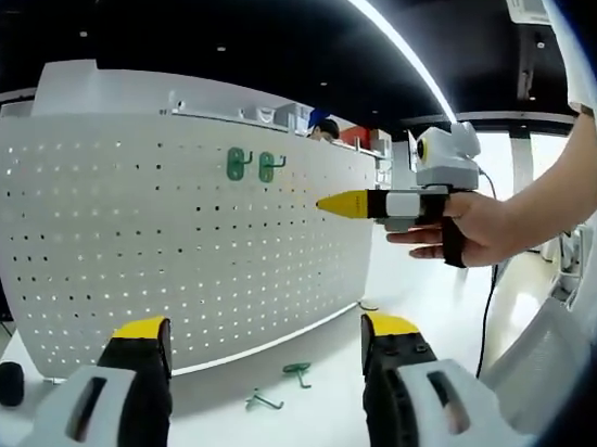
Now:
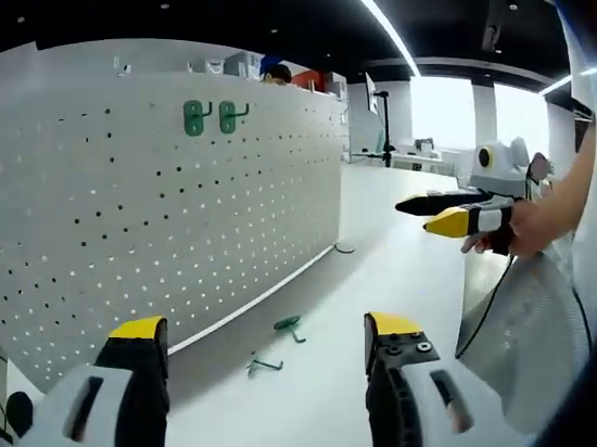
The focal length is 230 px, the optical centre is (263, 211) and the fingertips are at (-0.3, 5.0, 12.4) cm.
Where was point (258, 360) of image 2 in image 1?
[259, 396]
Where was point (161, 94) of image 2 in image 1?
[208, 138]
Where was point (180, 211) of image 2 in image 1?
[213, 246]
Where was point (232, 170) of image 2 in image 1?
[266, 217]
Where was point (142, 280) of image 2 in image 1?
[166, 300]
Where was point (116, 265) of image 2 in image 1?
[145, 280]
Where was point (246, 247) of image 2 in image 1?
[270, 291]
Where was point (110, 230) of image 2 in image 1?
[145, 249]
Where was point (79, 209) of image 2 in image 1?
[121, 224]
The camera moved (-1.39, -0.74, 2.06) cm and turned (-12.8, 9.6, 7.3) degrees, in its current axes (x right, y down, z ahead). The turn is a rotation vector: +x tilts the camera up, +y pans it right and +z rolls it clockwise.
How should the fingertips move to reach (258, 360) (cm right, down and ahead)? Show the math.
Match in image 1: (259, 396)
Lens distortion: too large to triangulate
Depth ≈ 27.4 cm
Right of the camera ≈ -0.7 cm
Down from the camera ≈ 20.8 cm
Offset = (right, down, depth) − fingertips = (-0.7, 20.8, 27.4) − (-0.3, 5.0, 12.4) = (-0.4, 15.8, 15.0) cm
Between the fingers? no
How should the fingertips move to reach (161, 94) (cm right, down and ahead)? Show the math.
Match in image 1: (208, 138)
Lens distortion: too large to triangulate
Depth ≈ 21.4 cm
Right of the camera ≈ -11.4 cm
Down from the camera ≈ -13.0 cm
Offset = (right, down, depth) − fingertips = (-11.4, -13.0, 21.4) − (-0.3, 5.0, 12.4) = (-11.1, -18.0, 9.0) cm
Between the fingers? no
